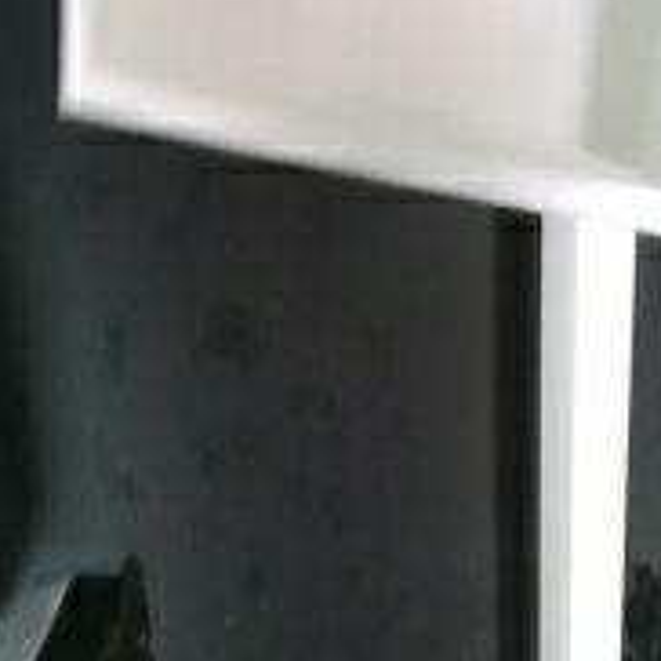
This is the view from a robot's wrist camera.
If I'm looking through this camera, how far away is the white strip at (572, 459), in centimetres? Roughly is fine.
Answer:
21 cm
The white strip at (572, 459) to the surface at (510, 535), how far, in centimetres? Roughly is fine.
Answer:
4 cm
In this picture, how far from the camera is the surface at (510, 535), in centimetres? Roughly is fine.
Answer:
25 cm
